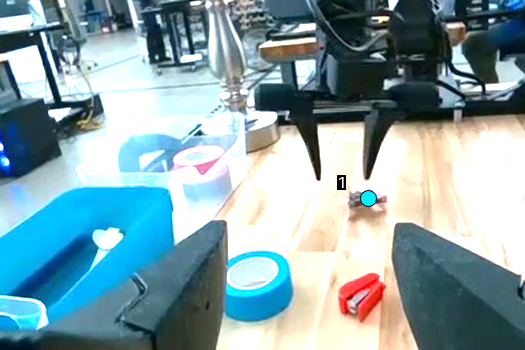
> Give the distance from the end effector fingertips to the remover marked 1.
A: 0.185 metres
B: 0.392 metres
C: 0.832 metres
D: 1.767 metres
B: 0.392 metres
